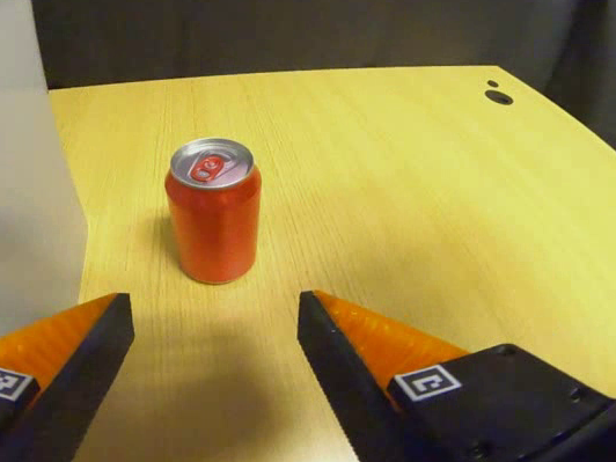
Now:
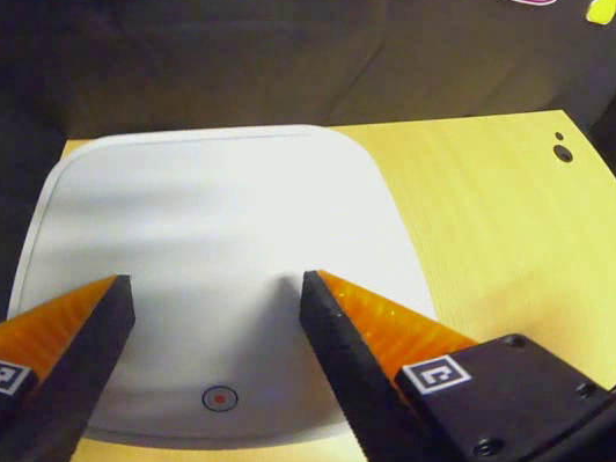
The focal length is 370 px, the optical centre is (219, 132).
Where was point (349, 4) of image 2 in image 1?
out of view
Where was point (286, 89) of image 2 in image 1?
[118, 21]
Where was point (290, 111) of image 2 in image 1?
[133, 52]
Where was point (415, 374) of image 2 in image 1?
on the gripper
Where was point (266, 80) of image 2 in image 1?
[93, 9]
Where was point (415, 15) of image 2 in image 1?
out of view
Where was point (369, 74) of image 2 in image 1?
out of view
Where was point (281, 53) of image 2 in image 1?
out of view
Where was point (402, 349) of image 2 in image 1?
on the gripper
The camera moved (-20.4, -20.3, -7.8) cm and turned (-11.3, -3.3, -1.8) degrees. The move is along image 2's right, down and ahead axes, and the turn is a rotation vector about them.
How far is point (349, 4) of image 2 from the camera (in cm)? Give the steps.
Same point in image 1: out of view, so can't triangulate
Estimated depth ≈ 39.2 cm
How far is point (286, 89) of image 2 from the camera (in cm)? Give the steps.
Same point in image 1: (118, 21)
Lens distortion: too large to triangulate
Estimated depth ≈ 52.6 cm
